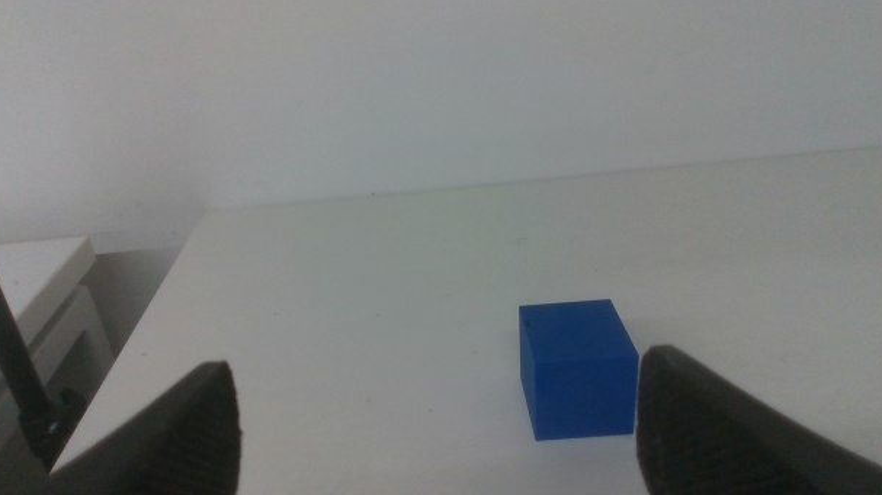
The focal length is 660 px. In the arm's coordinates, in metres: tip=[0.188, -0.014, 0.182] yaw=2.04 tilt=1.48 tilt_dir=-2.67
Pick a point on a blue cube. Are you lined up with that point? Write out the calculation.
Blue cube: at (579, 357)
Going straight down, the gripper lands: below the picture
Error right in the picture ≈ 0.065 m
Error up in the picture ≈ 0.172 m
Picture right, in the arm's axes = (cos(yaw), sin(yaw)) = (cos(2.04), sin(2.04)) = (-0.452, 0.892)
Picture up, in the arm's axes = (-sin(yaw), cos(yaw)) = (-0.892, -0.452)
Move = error right × picture right + error up × picture up = 0.065 × (-0.452, 0.892) + 0.172 × (-0.892, -0.452) = (-0.183, -0.020) m
Goal = tip + move = (0.188, -0.014) + (-0.183, -0.020) = (0.005, -0.034) m
Length of the move = √((-0.183)² + (-0.020)²) = 0.184 m
Lined up (within 0.02 m)? 0.184 ≥ 0.02, so no
